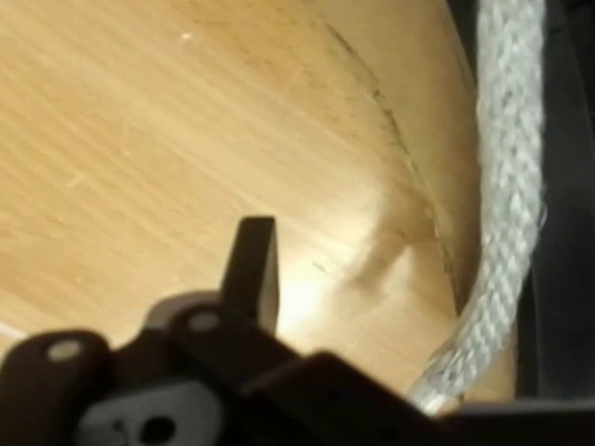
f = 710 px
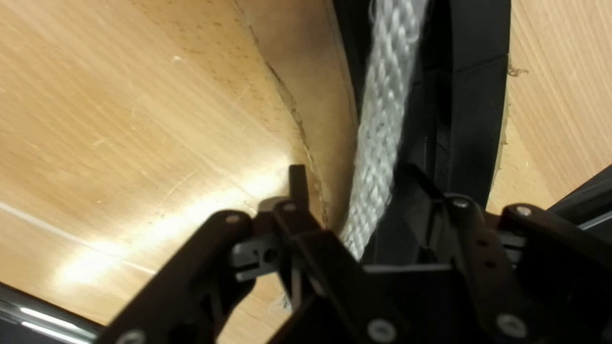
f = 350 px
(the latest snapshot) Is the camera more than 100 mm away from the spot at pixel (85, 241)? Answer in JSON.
{"answer": true}

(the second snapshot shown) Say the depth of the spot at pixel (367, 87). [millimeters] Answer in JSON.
{"answer_mm": 144}

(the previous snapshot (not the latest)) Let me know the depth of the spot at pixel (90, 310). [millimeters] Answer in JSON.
{"answer_mm": 296}

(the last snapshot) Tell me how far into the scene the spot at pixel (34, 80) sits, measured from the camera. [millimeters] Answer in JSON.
{"answer_mm": 181}

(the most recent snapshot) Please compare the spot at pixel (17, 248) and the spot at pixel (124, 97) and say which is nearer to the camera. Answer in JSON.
{"answer": "spot at pixel (124, 97)"}

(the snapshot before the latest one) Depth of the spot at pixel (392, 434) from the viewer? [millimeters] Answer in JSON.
{"answer_mm": 81}

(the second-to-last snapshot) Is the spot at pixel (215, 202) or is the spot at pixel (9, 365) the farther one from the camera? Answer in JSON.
{"answer": "spot at pixel (215, 202)"}

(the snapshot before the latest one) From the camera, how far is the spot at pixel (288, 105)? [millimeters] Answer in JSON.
{"answer_mm": 265}

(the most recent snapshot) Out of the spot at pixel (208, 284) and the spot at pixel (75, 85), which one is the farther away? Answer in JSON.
{"answer": "spot at pixel (75, 85)"}

